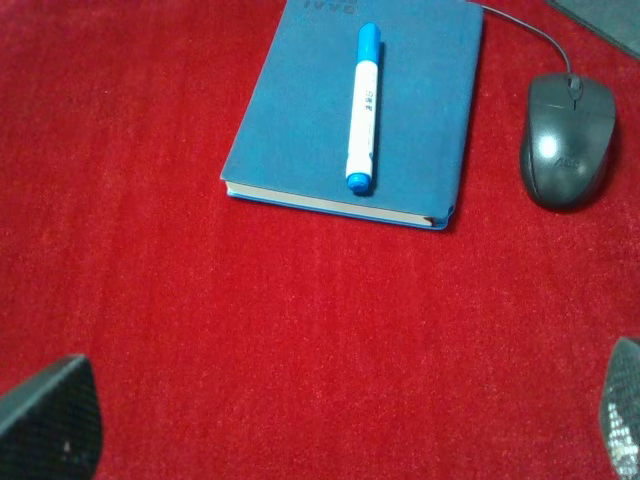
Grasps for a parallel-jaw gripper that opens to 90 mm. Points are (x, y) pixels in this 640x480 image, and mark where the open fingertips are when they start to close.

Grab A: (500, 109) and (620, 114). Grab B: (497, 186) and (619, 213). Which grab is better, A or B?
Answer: A

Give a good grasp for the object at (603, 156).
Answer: [[503, 138], [620, 154]]

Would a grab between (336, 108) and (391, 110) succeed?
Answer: Yes

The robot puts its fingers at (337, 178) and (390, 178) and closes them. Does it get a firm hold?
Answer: No

